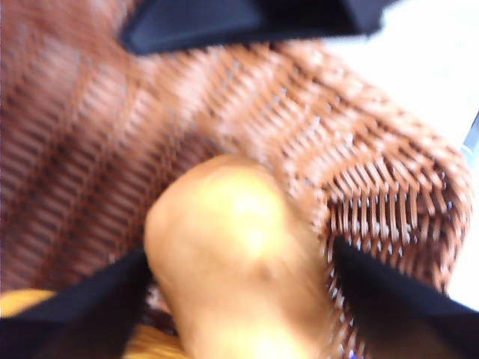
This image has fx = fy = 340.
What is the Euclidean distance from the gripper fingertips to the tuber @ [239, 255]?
3.9 centimeters.
